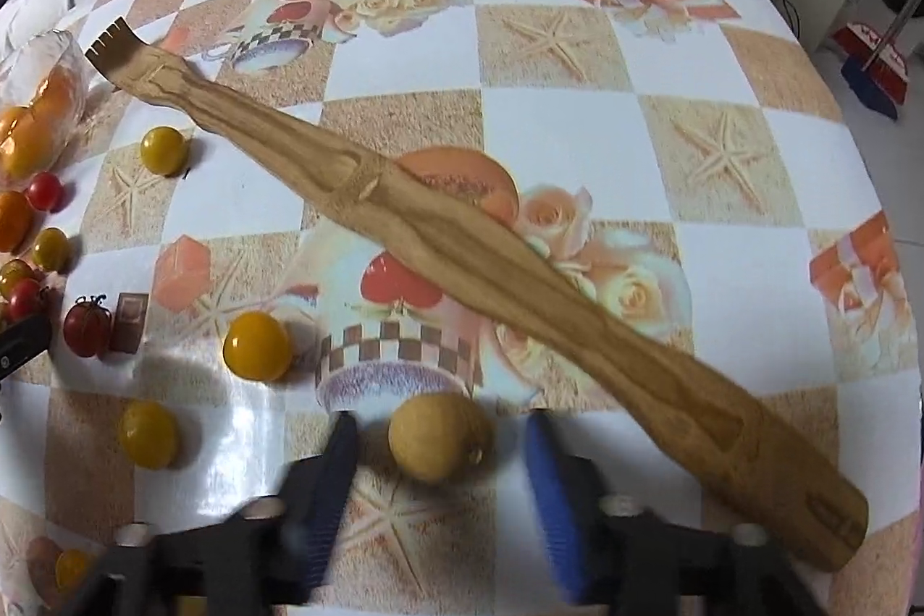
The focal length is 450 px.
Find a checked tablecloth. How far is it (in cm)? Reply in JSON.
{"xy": [596, 35], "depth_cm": 17.0}
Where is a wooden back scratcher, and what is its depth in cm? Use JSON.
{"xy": [450, 244], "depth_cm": 13.5}
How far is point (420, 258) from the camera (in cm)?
13.5
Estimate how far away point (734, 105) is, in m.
0.152
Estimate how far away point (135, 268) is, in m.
0.156
